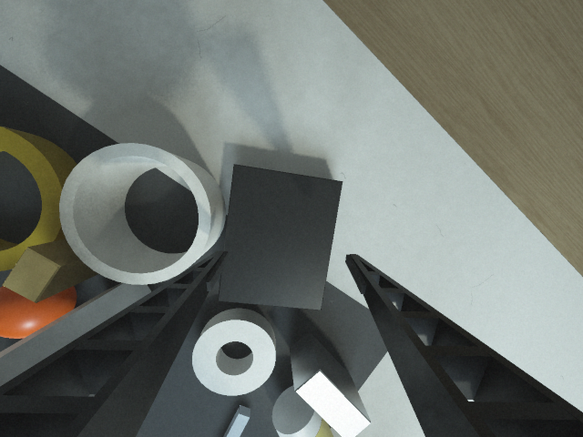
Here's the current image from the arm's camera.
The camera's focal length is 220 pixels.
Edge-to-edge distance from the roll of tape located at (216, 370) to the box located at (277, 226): 1.7 cm
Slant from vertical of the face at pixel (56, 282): 1°
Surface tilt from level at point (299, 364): 90°
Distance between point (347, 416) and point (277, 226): 16.0 cm
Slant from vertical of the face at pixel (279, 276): 90°
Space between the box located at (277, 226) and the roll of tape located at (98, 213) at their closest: 0.5 cm
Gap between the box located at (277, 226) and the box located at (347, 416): 3.4 cm
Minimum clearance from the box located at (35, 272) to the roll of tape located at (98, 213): 0.4 cm
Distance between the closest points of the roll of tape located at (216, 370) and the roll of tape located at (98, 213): 5.6 cm
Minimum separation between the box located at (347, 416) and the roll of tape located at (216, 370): 1.4 cm
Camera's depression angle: 82°
